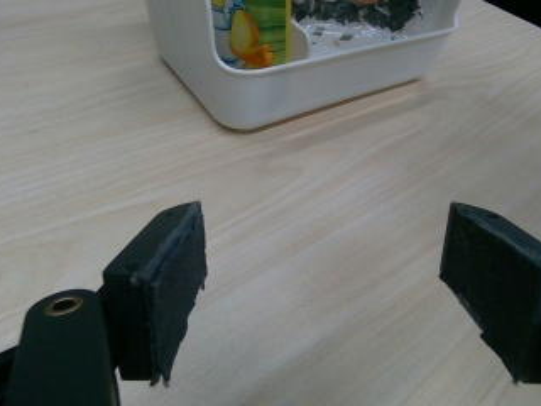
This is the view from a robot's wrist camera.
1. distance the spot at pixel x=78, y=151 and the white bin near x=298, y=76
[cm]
14.1
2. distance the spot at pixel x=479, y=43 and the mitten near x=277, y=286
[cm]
not visible
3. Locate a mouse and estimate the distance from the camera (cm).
not in view
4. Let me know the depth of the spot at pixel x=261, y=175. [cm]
22.8
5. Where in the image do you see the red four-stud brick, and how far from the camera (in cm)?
red four-stud brick not visible
